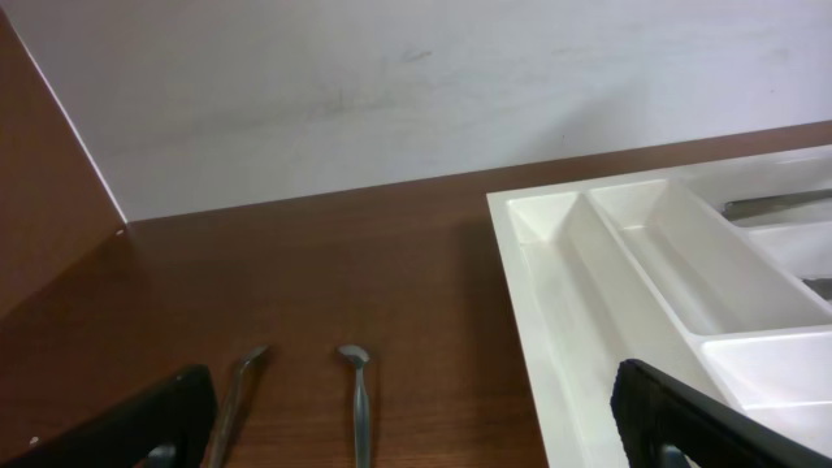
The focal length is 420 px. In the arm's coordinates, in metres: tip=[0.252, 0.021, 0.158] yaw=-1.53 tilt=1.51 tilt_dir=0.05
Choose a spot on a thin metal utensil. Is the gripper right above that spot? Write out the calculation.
Thin metal utensil: at (354, 352)
Where the gripper would land: below the image
Gap right in the image ≈ -0.078 m
Gap up in the image ≈ 0.177 m
Image right, in the arm's axes = (cos(yaw), sin(yaw)) = (cos(-1.53), sin(-1.53)) = (0.041, -0.999)
Image up, in the arm's axes = (-sin(yaw), cos(yaw)) = (0.999, 0.041)
Move = gap right · image right + gap up · image up = -0.078 · (0.041, -0.999) + 0.177 · (0.999, 0.041) = (0.174, 0.085) m
Goal = tip + move = (0.252, 0.021) + (0.174, 0.085) = (0.426, 0.106) m
Distance to move = √(0.174² + 0.085²) = 0.194 m
Lined up (within 0.02 m)? 0.194 ≥ 0.02, so no
